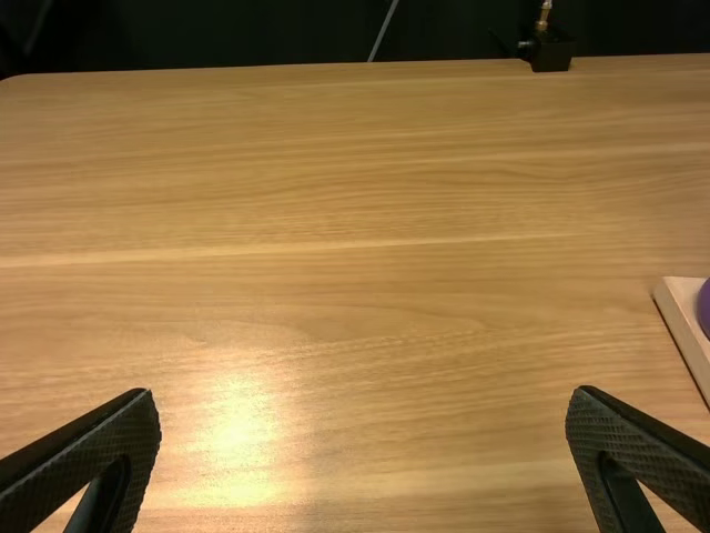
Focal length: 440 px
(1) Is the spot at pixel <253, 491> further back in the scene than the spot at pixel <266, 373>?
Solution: no
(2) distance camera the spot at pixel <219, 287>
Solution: 282 mm
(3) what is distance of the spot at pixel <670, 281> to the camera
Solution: 257 mm
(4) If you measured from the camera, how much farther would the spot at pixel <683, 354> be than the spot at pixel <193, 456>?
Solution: 33 mm
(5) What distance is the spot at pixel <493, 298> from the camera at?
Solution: 273 mm
